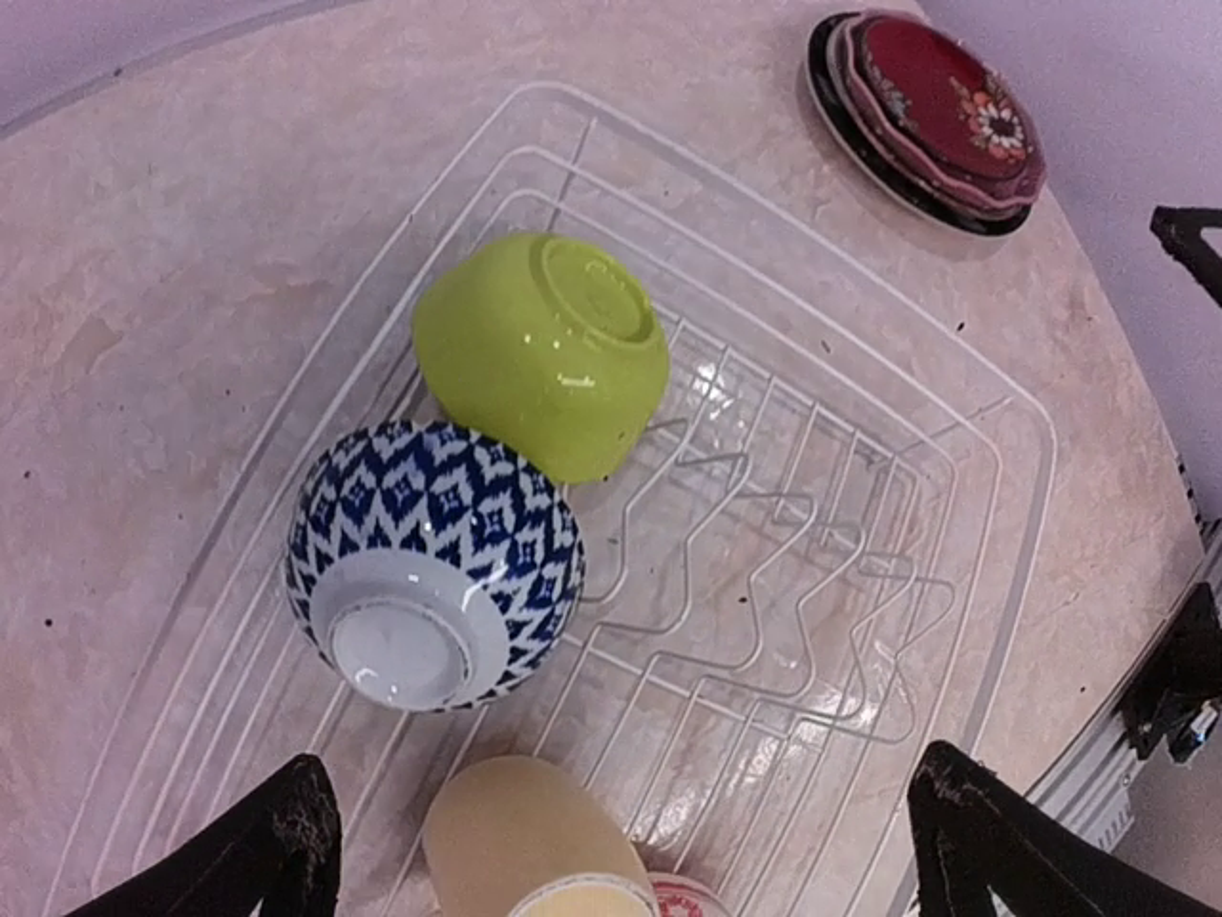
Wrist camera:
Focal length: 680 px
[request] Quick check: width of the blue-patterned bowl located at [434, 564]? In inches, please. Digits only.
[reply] 4.0
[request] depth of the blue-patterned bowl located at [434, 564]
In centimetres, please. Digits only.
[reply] 19.9
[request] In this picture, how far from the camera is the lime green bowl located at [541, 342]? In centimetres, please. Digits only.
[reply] 23.2
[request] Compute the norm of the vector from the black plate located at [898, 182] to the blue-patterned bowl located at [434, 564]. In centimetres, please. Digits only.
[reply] 39.4
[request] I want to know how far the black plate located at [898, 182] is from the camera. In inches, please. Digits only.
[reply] 16.1
